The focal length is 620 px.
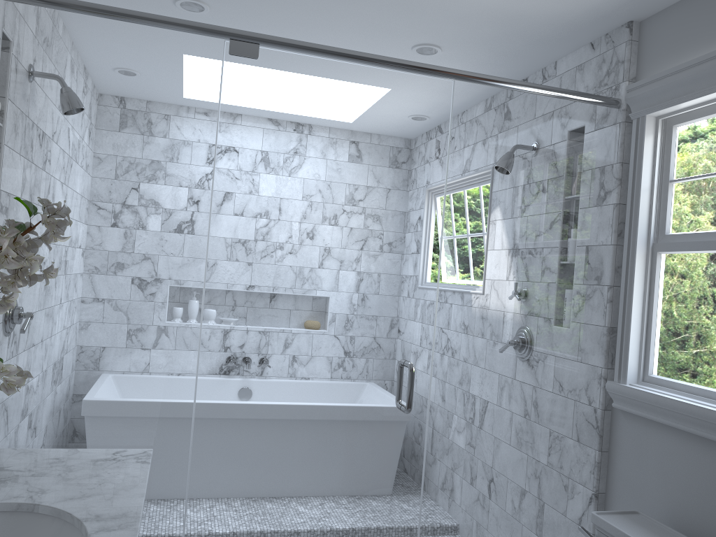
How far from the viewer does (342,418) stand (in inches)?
204

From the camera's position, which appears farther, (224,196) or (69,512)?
(224,196)

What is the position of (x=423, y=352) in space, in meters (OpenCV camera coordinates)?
(0.63, 0.81, 6.01)

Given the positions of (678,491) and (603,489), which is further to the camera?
(603,489)

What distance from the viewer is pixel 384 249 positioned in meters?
6.83

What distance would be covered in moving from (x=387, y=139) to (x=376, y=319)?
90.5 inches

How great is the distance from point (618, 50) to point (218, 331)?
177 inches

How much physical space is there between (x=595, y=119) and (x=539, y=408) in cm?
306

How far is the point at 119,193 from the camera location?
6491 mm

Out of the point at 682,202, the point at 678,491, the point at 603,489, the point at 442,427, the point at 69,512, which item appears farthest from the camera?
the point at 682,202

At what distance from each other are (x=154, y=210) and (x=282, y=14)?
424 cm

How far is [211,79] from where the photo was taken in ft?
23.0

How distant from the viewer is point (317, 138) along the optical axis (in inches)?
283

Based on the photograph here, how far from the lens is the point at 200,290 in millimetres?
6246

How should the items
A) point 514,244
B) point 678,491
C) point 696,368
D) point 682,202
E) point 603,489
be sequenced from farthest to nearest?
point 682,202 → point 696,368 → point 514,244 → point 603,489 → point 678,491

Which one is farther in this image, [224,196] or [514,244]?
[224,196]

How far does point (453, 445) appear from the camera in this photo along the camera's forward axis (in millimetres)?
5287

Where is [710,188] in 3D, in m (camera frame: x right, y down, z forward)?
(7.56, -1.72, 13.32)

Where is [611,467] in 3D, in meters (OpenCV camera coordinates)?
(0.98, 0.77, 2.40)

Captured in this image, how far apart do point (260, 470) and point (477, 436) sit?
1.79 m

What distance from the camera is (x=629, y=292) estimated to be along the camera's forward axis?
2.35 meters

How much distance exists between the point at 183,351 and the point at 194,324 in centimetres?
28

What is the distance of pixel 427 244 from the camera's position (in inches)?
263
